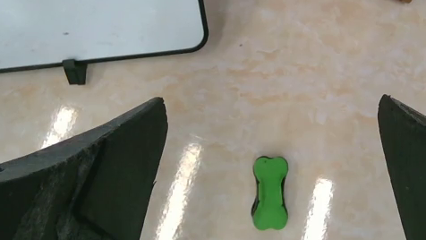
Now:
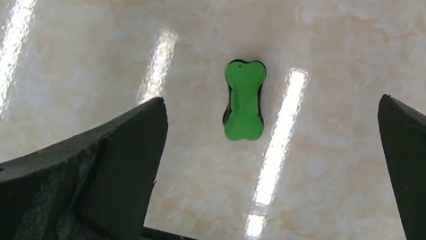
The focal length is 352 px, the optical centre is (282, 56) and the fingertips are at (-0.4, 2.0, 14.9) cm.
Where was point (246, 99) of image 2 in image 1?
[271, 190]
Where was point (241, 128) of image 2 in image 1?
[267, 218]
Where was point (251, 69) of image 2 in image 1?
[275, 163]
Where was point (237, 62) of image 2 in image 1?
[263, 158]
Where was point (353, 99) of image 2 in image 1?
[366, 189]
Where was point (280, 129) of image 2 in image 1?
[302, 219]
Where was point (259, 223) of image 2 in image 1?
out of view
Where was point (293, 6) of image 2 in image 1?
[308, 109]
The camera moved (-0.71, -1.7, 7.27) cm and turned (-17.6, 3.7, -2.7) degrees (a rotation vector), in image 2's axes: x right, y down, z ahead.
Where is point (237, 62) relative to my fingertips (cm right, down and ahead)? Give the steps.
Match in image 1: (263, 158)
Lens distortion: small
Without the rotation = (263, 158) rotated by (17.6, -3.7, 2.7) degrees = (239, 46)
Disparity in y = 46 - 62 = -16 px
Pixels from centre = 46 - 56 = -10 px
Depth = (focal length * move down - pixels from centre * move ahead) / disparity = (352 * (-1.7) - (-10) * 7.27) / (-16) = (-598.4 - (-72.7)) / (-16) = -525.7 / (-16) = 32.9 cm
Right of the camera = (x - centre x) * depth / focal length = (237 - 282) * 32.9 / 352 = -4.2 cm
Down from the camera = (y - centre y) * depth / focal length = (62 - 56) * 32.9 / 352 = 0.6 cm
From the fingertips = (right, down, depth) - fingertips = (-4.2, 0.6, 32.9) - (-0.4, 2.0, 14.9) = (-3.8, -1.4, 18.0) cm
Would closing now pinch that exact spot? no
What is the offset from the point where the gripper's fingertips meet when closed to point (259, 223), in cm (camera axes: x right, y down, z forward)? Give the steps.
Match in image 1: out of view, so can't triangulate
Estimated depth: about 34.8 cm
Right of the camera = (x - centre x) * depth / focal length = (259 - 282) * 34.8 / 352 = -2.3 cm
Down from the camera = (y - centre y) * depth / focal length = (223 - 56) * 34.8 / 352 = 16.5 cm
From the fingertips = (right, down, depth) - fingertips = (-2.3, 16.5, 34.8) - (-0.4, 2.0, 14.9) = (-1.9, 14.5, 19.9) cm
Would closing now pinch that exact spot? no
